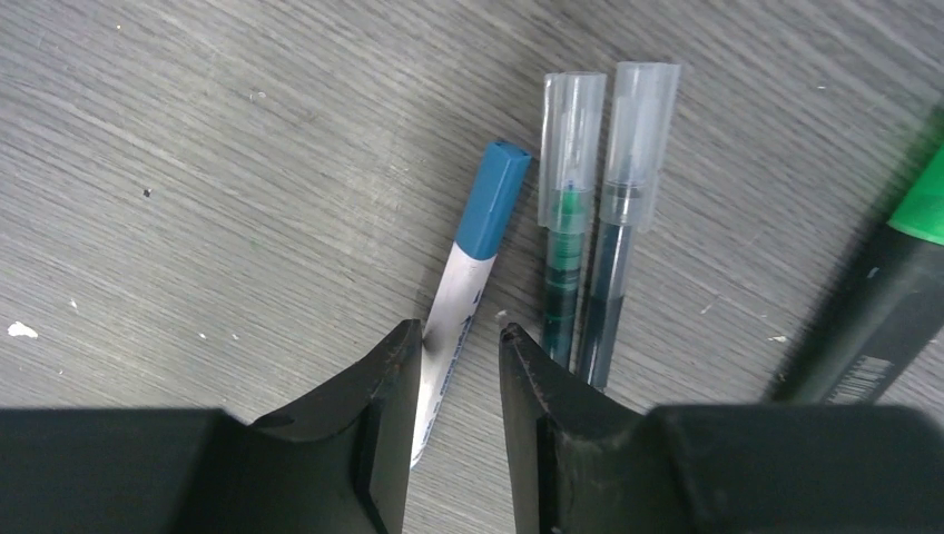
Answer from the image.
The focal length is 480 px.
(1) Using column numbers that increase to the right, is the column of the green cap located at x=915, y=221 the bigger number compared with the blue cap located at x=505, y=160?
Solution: yes
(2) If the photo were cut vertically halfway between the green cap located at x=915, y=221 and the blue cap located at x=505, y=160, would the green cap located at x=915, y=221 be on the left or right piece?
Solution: right
